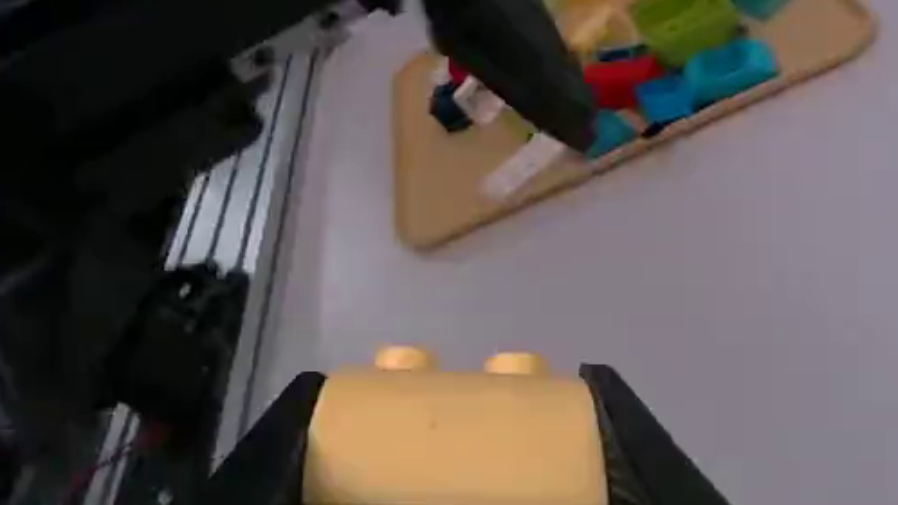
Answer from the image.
<question>Would carrying the paler yellow block seen at [476, 466] to the bright green block seen at [684, 18] move it farther from the camera or closer to the camera?
a) farther
b) closer</question>
<answer>a) farther</answer>
<question>Imagine the robot picked up the paler yellow block seen at [476, 466] and placed it at the blue block seen at [736, 67]. Would it have moved the object closer to the camera or farther from the camera?
a) closer
b) farther</question>
<answer>b) farther</answer>
<question>To head to the paler yellow block seen at [476, 466], should the blue block seen at [736, 67] move down or up in the image?
a) down
b) up</question>
<answer>a) down</answer>
<question>Ignoring horizontal offset, is the paler yellow block seen at [476, 466] down or up from the bright green block seen at [684, 18] in the frame?
a) up
b) down</question>
<answer>b) down</answer>
<question>in this photo, which way does the paler yellow block seen at [476, 466] have to slide to end up at the bright green block seen at [684, 18]: right or left?
a) right
b) left</question>
<answer>a) right</answer>
<question>From the camera's view, to reach the blue block seen at [736, 67], which way must the paler yellow block seen at [476, 466] travel horizontally?
a) left
b) right</question>
<answer>b) right</answer>
